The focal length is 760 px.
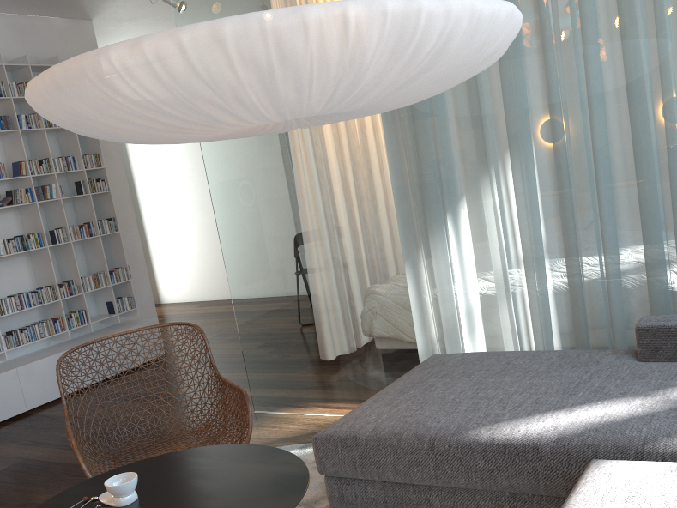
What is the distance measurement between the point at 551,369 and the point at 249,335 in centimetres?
198

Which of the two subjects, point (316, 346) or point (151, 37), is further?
point (316, 346)

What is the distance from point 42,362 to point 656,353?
13.8ft

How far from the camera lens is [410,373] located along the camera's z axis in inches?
121

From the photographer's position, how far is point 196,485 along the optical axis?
2.18m

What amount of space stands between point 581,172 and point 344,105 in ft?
4.59

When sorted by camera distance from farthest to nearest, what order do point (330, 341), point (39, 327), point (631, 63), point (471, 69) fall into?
point (39, 327), point (330, 341), point (631, 63), point (471, 69)

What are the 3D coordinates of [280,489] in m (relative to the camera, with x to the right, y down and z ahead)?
(-0.16, 0.64, 2.04)

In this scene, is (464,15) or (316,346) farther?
(316,346)

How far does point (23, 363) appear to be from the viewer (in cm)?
532

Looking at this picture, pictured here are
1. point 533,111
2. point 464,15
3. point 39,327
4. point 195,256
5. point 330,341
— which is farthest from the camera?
point 195,256

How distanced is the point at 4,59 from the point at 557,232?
14.6 ft

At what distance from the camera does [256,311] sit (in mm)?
4187

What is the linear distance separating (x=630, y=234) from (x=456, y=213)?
2.50 ft

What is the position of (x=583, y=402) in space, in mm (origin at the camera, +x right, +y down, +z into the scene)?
(777, 468, 2352)

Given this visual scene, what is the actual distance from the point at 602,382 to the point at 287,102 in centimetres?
143

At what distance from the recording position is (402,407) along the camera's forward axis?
2641 mm

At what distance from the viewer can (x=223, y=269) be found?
28.7 ft

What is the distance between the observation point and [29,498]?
364 cm

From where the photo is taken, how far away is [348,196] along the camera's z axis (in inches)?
146

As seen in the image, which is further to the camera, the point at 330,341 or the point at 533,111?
the point at 330,341

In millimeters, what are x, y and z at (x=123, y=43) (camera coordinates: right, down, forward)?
(-476, -466, 1730)

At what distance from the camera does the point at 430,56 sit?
1.89 meters
